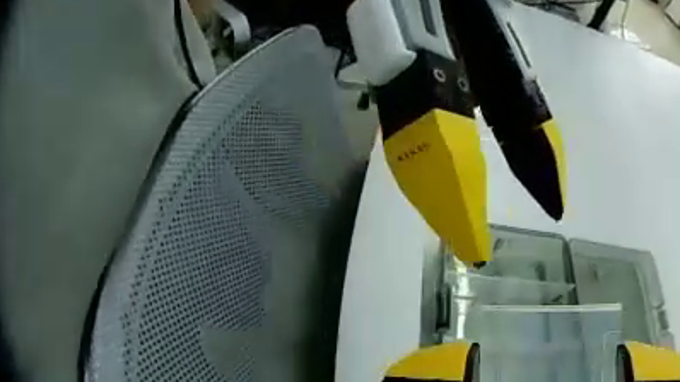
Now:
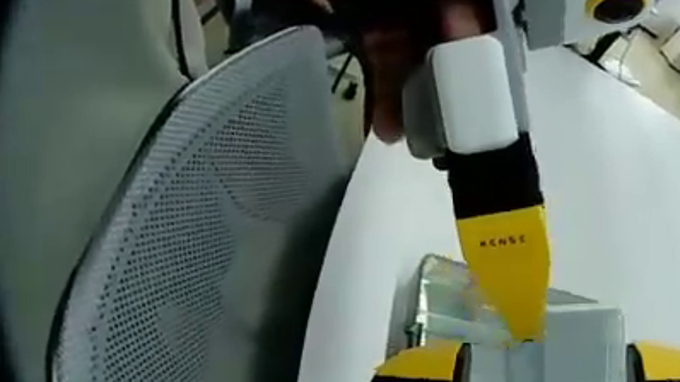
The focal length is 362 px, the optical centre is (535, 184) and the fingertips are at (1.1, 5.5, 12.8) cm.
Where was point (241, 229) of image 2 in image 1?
[269, 232]
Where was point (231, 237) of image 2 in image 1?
[259, 240]
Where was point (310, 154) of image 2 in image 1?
[324, 151]
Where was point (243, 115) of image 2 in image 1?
[252, 116]
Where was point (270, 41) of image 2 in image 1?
[270, 43]
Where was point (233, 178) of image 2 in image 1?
[252, 180]
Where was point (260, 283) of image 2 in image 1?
[296, 285]
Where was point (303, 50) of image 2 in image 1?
[302, 48]
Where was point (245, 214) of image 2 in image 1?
[270, 216]
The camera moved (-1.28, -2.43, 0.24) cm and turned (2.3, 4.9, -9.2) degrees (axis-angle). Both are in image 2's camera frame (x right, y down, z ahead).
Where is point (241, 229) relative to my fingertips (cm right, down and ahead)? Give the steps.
In image 1: (269, 232)
Lens distortion: too large to triangulate
Estimated depth ≈ 20.1 cm
Right of the camera ≈ -22.0 cm
Down from the camera ≈ 3.4 cm
Offset = (right, down, depth) - fingertips = (-22.0, 3.4, 20.1) - (1.1, 5.5, 12.8) = (-23.1, -2.1, 7.3) cm
Between the fingers? no
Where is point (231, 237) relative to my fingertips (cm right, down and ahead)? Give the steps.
In image 1: (259, 240)
Lens distortion: too large to triangulate
Estimated depth ≈ 18.9 cm
Right of the camera ≈ -22.0 cm
Down from the camera ≈ 3.9 cm
Offset = (right, down, depth) - fingertips = (-22.0, 3.9, 18.9) - (1.1, 5.5, 12.8) = (-23.1, -1.6, 6.1) cm
Between the fingers? no
